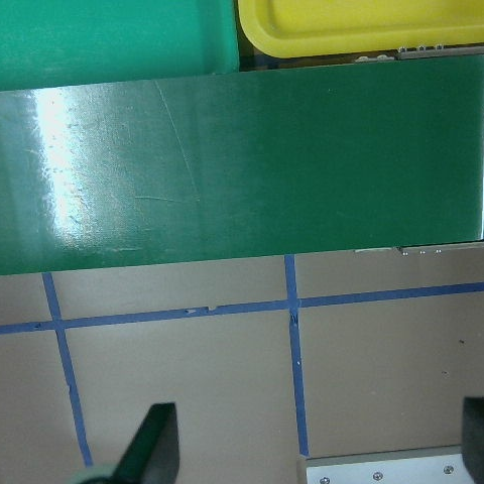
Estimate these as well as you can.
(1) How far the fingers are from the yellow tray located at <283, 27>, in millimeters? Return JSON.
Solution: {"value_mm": 356}
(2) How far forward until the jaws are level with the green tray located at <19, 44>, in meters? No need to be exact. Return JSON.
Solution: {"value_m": 0.28}
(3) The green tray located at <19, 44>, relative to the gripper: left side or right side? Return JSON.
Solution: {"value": "left"}
